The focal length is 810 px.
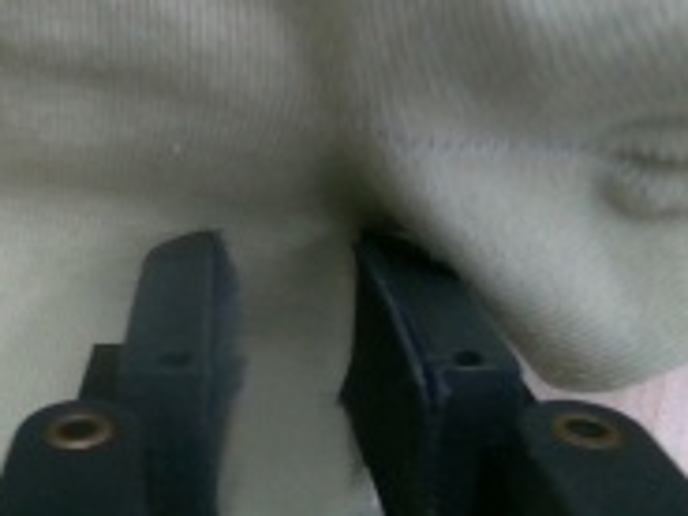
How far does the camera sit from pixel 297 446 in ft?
0.306

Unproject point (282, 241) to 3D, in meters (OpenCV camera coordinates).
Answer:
(-0.007, -0.002, 0.096)

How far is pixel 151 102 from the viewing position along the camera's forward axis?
0.254 ft

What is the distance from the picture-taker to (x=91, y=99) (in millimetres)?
77

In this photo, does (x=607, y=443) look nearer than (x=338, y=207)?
Yes

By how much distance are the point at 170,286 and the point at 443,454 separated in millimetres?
32

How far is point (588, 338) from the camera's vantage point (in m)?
0.089

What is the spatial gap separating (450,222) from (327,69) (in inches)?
0.79

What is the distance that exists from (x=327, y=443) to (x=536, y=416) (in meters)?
0.031

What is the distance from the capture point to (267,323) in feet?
0.320

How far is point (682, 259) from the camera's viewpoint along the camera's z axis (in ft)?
0.276

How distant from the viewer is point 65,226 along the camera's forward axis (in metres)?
0.095

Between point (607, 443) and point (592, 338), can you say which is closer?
point (607, 443)

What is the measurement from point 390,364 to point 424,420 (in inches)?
0.39

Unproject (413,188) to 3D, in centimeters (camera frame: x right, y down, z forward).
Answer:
(0.6, -0.7, 8.1)

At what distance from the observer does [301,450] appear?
9.3 cm

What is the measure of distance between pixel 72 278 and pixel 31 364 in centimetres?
1.1

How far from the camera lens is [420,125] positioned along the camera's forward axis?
0.249ft

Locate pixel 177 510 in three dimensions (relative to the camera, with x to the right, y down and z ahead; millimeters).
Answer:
(-14, 21, 67)

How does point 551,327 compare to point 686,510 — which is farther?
point 551,327
